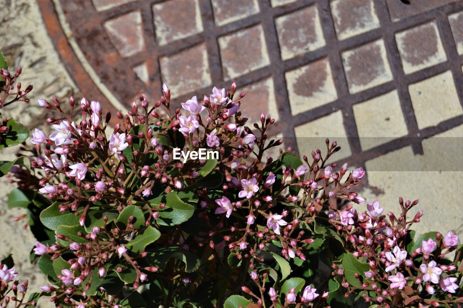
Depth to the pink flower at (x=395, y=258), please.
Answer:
0.576 m
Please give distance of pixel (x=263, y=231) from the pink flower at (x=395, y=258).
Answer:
0.117 m
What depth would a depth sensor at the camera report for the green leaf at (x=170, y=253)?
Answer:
0.563 m
